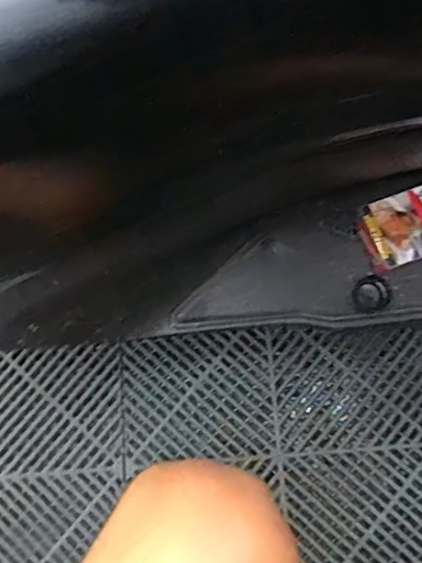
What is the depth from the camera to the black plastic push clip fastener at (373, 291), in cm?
49.1
